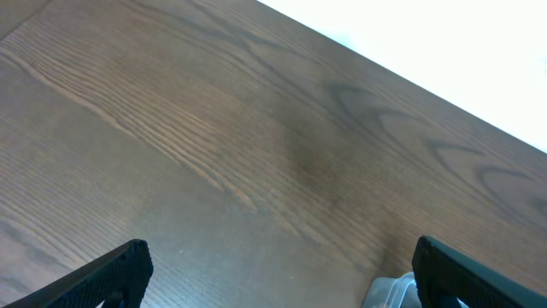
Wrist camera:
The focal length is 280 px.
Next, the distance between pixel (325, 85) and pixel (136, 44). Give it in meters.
0.341 metres
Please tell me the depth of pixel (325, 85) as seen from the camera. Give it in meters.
0.493 metres
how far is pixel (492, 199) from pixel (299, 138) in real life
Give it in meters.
0.334 metres
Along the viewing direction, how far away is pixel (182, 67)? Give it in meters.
0.479 metres
